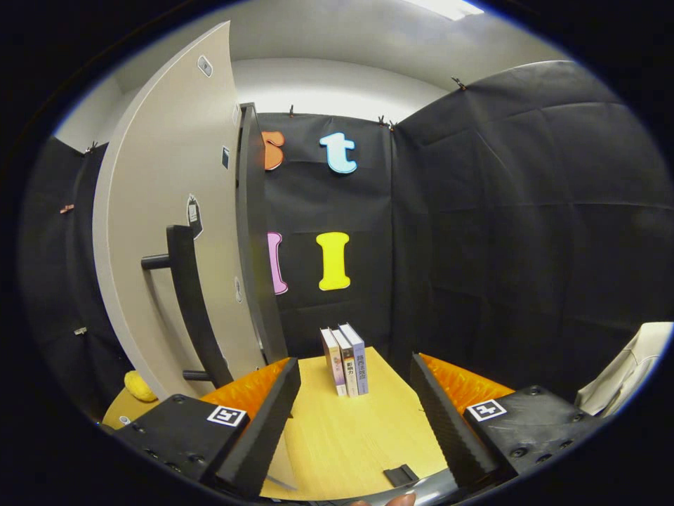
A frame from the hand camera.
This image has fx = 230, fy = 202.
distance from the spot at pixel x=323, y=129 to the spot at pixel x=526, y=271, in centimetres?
57.4 centimetres
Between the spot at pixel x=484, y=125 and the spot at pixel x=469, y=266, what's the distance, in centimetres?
28.7 centimetres
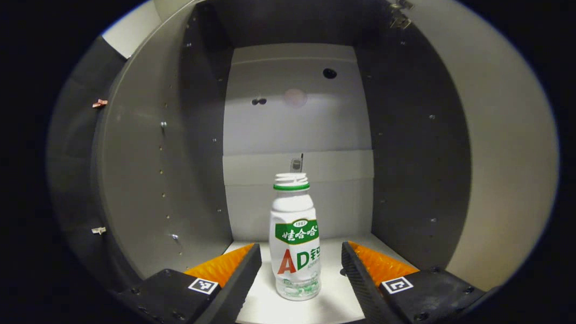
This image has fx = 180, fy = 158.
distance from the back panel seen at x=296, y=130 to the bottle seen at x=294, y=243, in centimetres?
28.1 centimetres
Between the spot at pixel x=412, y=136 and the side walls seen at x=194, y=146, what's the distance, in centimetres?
34.9 centimetres
